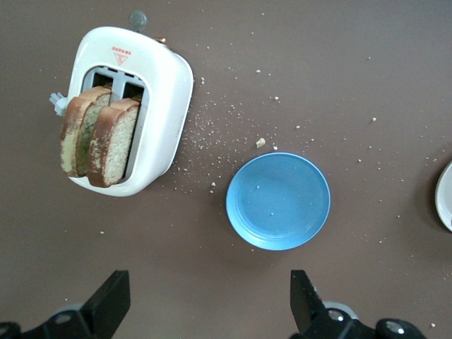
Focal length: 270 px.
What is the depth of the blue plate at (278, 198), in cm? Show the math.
Real span ≈ 19.7 cm
Opposite edges: (226, 201), (330, 201)
Apparent span = 330 - 226 = 104 px
Depth = focal length × real span / apparent span = 270 × 19.7 / 104 = 51.1 cm
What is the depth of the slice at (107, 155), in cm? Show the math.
Real span ≈ 10.3 cm
Opposite edges: (101, 186), (120, 100)
Apparent span = √((120 - 101)² + (186 - 100)²) = 88 px
Depth = focal length × real span / apparent span = 270 × 10.3 / 88 = 31.6 cm
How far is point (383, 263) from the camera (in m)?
0.570
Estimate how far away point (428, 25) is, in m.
0.460
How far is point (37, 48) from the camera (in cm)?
48.8
